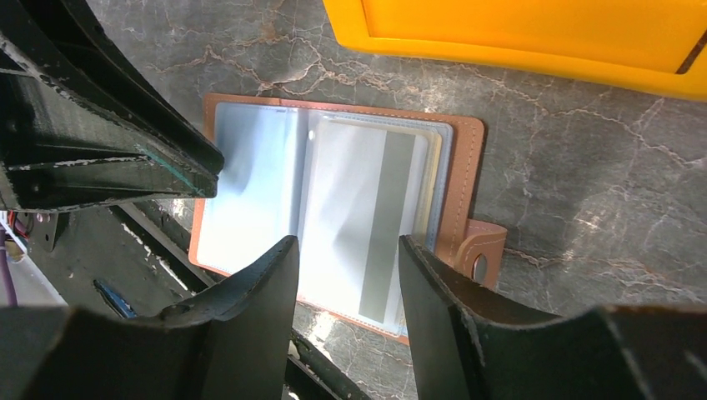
> Between pixel (655, 259) and pixel (589, 72), which is nearer the lens?
pixel (589, 72)
> Estimate the distance between the camera and pixel (463, 249). (Unit: cm)
13.0 cm
> Distance of pixel (423, 258) from the lens in cm?
11.2 cm
> Does the camera see pixel (346, 290) at a greater distance than pixel (172, 203)? Return a boolean.
false
> distance from camera to pixel (337, 151) in cm?
16.6 cm
